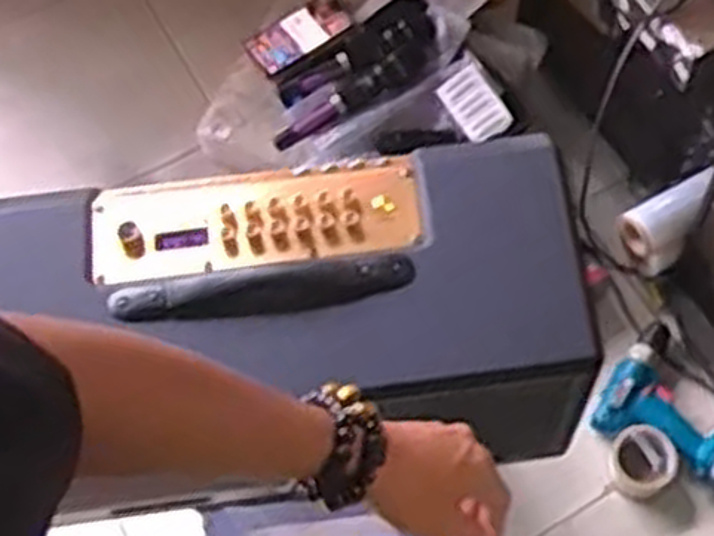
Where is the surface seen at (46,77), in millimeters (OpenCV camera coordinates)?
(-493, -303, 1781)

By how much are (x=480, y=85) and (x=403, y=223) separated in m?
0.584

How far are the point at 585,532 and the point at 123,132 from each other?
0.942 m

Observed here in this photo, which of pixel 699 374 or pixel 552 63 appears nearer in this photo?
pixel 699 374

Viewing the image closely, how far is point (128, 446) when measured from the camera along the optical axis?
0.525 metres

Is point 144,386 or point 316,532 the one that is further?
point 316,532

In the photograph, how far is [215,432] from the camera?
533mm

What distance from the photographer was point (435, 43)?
1.495 metres

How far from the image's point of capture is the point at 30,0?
5.902ft

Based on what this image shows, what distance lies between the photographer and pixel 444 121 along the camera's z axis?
57.88 inches

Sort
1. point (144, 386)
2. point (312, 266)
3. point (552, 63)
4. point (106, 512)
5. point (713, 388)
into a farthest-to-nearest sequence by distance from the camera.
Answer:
point (552, 63), point (713, 388), point (106, 512), point (312, 266), point (144, 386)

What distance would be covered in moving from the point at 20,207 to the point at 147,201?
0.111 m

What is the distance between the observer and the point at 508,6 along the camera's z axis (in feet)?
5.692

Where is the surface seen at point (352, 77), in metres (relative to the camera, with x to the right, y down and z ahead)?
(-0.006, -0.258, 1.479)

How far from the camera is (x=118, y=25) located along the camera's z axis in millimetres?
1780

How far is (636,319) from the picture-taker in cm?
150.6

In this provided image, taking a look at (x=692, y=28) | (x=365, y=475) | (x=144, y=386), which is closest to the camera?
(x=144, y=386)

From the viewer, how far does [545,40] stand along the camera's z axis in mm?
1643

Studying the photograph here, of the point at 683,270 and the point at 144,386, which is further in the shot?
the point at 683,270

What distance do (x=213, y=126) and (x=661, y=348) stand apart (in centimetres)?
69.4

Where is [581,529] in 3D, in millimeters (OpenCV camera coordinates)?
(291, 340, 1394)

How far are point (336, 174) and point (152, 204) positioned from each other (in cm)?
16.4

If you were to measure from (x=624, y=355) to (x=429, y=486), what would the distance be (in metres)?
0.894
